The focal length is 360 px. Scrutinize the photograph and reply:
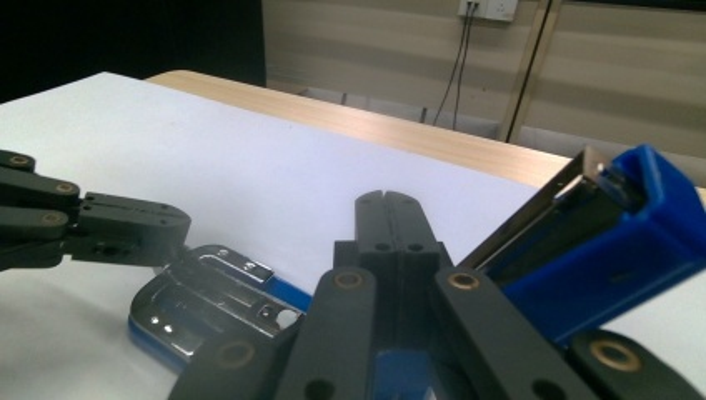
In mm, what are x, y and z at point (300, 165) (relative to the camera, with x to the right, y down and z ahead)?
(-40, -26, 278)

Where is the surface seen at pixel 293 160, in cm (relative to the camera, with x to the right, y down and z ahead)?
(-4.6, -3.0, 28.4)

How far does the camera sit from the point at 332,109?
414 mm

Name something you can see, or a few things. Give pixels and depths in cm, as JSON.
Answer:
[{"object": "chrome base plate", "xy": [218, 302], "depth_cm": 14.5}]

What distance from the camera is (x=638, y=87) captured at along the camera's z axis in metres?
1.101

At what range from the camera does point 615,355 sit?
0.172ft

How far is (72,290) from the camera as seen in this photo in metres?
0.183

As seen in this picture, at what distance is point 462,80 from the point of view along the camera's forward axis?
128.4cm

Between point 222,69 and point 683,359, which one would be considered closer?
point 683,359

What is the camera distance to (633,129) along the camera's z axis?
1165mm

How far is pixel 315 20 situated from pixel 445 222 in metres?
1.315

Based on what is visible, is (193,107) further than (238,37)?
No

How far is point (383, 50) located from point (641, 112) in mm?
857

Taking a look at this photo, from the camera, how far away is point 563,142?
4.189 feet

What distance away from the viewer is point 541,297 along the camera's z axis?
0.076 meters

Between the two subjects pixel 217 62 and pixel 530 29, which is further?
pixel 530 29

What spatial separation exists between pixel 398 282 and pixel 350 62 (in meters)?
1.403

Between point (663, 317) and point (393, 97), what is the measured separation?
128.8 centimetres
